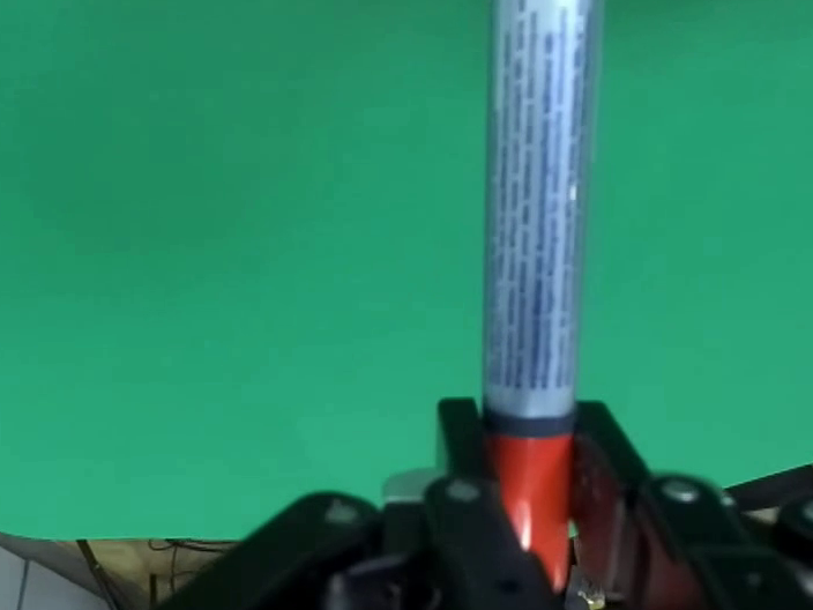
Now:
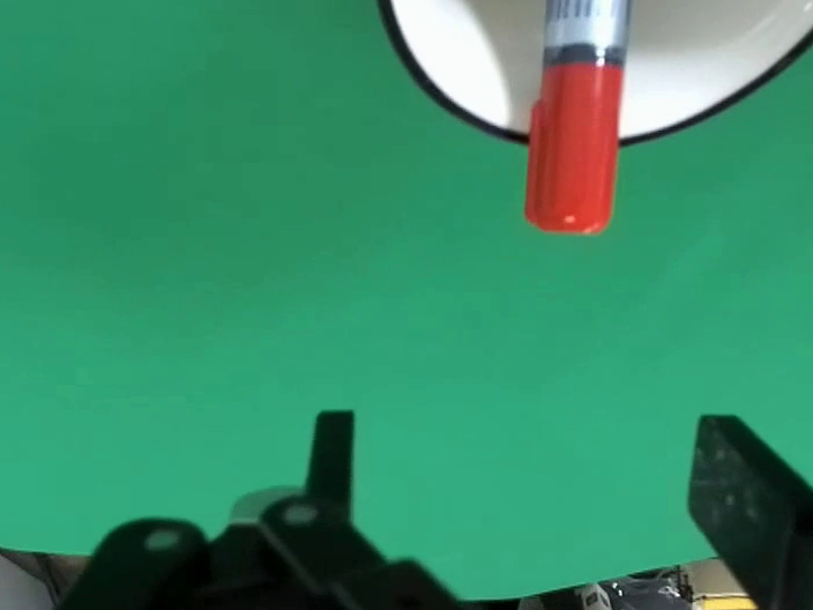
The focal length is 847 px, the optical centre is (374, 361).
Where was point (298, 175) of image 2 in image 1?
[247, 103]
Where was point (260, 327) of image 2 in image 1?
[239, 275]
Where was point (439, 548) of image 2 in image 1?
hidden
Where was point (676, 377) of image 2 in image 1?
[670, 289]
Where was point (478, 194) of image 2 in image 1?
[432, 105]
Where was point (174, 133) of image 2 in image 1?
[118, 71]
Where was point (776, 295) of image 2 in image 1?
[759, 186]
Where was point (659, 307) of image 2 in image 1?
[640, 212]
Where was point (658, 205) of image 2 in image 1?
[619, 97]
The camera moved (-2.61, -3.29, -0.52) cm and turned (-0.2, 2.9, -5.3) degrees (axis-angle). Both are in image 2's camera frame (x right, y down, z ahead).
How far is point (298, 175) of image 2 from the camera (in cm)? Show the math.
Same point in image 1: (247, 103)
Lens distortion: small
With the camera's turn undone = (247, 103) rotated by (0.2, -2.9, 5.3) degrees = (228, 85)
Parallax in y = 85 - 175 = -90 px
Pixels from centre = 85 - 361 = -276 px
Depth = (focal length * move down - pixels from centre * move ahead) / parallax = (847 * (-3.29) - (-276) * (-0.52)) / (-90) = (-2786.63 - 143.52) / (-90) = -2930.15 / (-90) = 32.6 cm
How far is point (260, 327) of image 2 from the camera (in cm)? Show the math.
Same point in image 1: (239, 275)
Lens distortion: small
With the camera's turn undone = (239, 275) rotated by (0.2, -2.9, 5.3) degrees = (203, 257)
Parallax in y = 257 - 327 = -70 px
Pixels from centre = 257 - 361 = -104 px
Depth = (focal length * move down - pixels from centre * move ahead) / parallax = (847 * (-3.29) - (-104) * (-0.52)) / (-70) = (-2786.63 - 54.08) / (-70) = -2840.71 / (-70) = 40.6 cm
